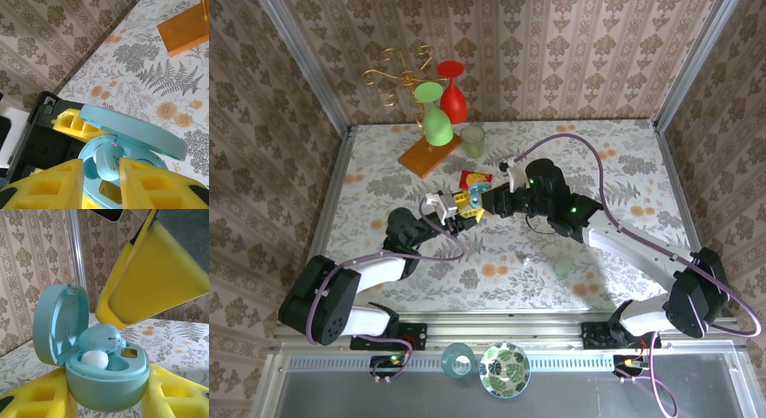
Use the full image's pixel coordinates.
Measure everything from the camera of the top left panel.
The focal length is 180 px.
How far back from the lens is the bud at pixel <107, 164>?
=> 9.9 cm, roughly.
